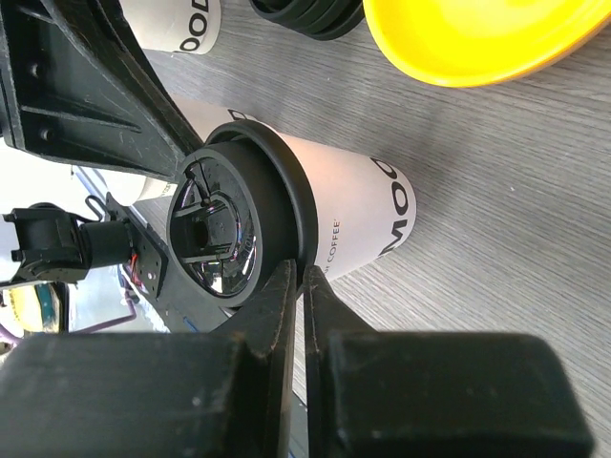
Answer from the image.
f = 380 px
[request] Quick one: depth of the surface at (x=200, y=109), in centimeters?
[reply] Around 27.8 cm.
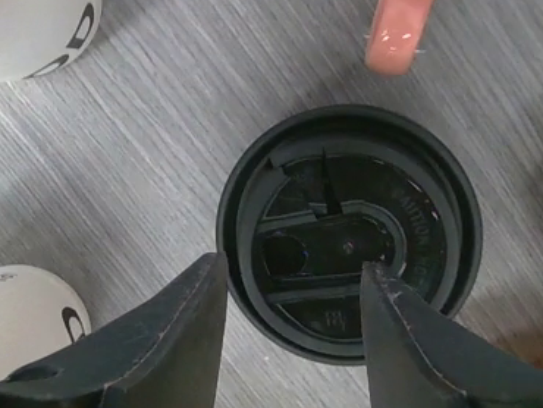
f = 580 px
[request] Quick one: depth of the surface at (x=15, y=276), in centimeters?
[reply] Around 23.0 cm.
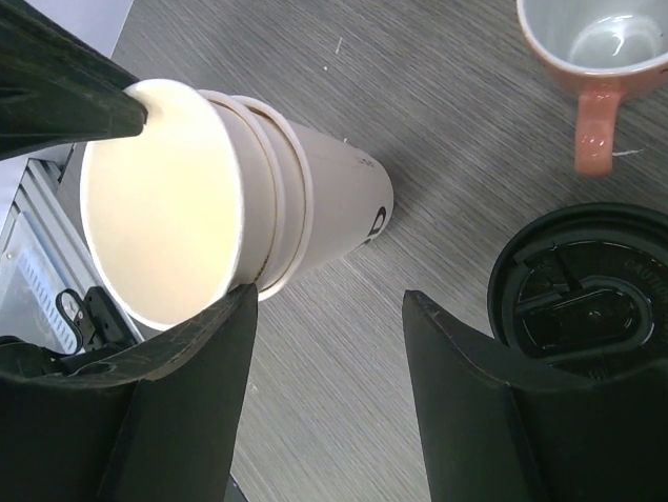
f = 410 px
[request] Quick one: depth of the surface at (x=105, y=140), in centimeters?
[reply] Around 15.8 cm.
